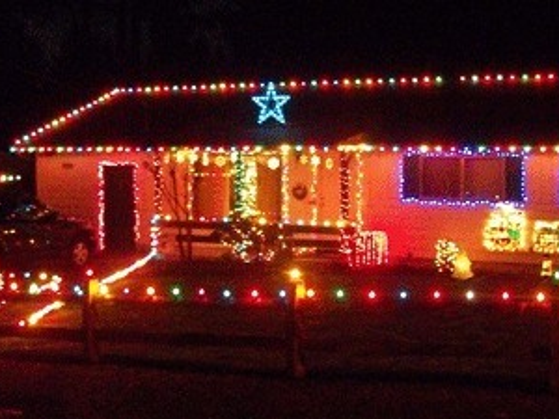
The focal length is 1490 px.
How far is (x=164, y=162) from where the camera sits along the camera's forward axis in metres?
26.3

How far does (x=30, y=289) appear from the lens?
17.4m

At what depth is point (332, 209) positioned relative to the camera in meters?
25.0

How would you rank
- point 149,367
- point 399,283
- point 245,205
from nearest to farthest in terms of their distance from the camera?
point 149,367, point 399,283, point 245,205

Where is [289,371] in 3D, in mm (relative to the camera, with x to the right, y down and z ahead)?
(92, 1457, 13391)

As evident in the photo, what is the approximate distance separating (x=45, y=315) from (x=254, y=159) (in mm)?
7435

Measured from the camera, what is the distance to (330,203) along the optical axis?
25.0 meters

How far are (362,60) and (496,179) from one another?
15767 mm

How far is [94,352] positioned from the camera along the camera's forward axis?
1449 cm

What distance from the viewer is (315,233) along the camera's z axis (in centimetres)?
2458

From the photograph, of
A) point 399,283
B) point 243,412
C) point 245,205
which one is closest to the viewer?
point 243,412

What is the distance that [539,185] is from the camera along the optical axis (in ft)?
75.0

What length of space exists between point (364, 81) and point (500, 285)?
6.00 metres

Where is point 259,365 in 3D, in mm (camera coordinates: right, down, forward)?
(-186, 1492, 14196)

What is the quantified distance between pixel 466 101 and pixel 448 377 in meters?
11.8

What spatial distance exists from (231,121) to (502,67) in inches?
190

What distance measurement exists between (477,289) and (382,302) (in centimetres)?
718

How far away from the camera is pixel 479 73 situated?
82.8ft

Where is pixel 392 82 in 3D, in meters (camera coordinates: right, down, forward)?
(1.94, -2.18, 25.62)

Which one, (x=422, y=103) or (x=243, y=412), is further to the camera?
(x=422, y=103)

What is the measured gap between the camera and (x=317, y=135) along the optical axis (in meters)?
24.6

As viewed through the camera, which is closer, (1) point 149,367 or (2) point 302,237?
(1) point 149,367
